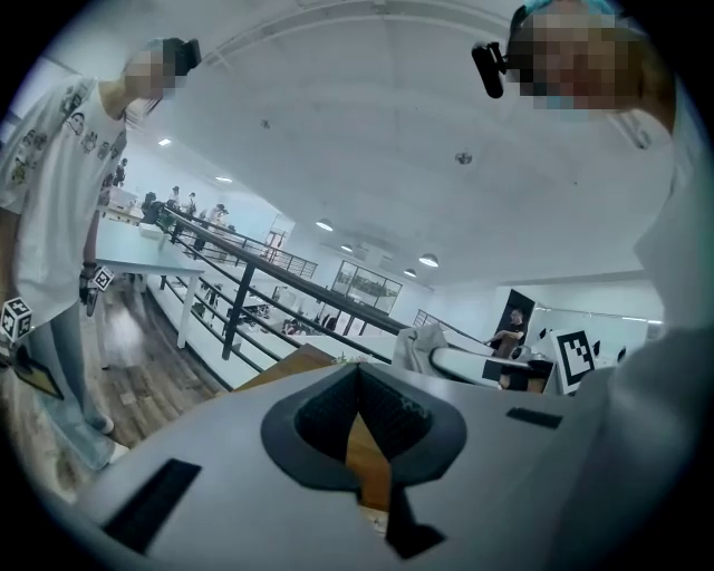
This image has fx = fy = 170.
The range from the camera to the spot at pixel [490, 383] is 126 millimeters.
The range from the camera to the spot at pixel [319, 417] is 67 millimeters.
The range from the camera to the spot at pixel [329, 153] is 2887 millimeters.
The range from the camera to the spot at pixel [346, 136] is 2415 millimeters.
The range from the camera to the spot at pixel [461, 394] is 63 millimeters.
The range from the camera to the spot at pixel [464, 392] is 64 millimeters.
